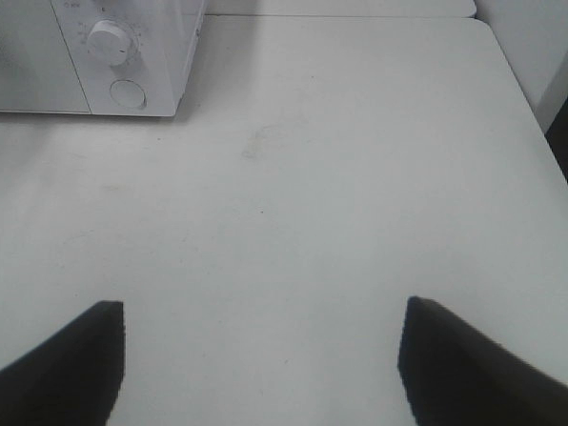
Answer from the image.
Gripper needs to face the microwave at (139, 68). What's the shift across and up/down? Answer in a sentence.
To line the gripper up with the microwave at (139, 68), it should move 113 mm to the left and 35 mm up.
How far ahead of the fingertips is the microwave at (139, 68), measured along the gripper's pointing direction? Answer in a sentence.
Looking down the gripper's axis, the fingertips are behind the microwave at (139, 68) by 389 mm.
